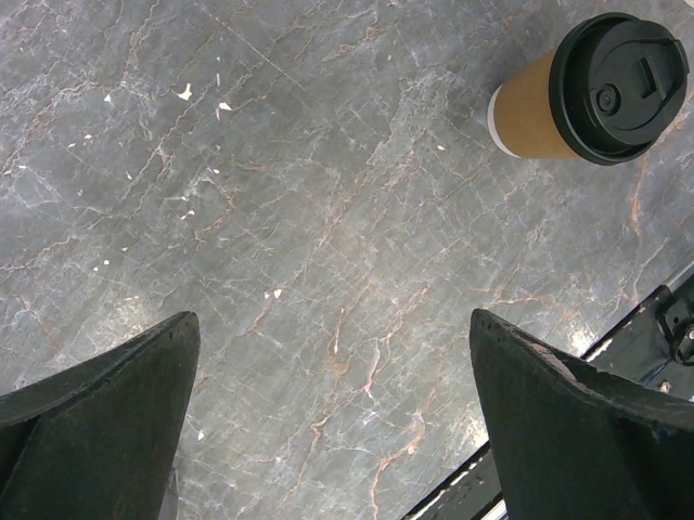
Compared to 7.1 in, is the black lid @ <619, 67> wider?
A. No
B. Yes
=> A. No
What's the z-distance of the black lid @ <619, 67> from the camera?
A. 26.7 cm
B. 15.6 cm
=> A. 26.7 cm
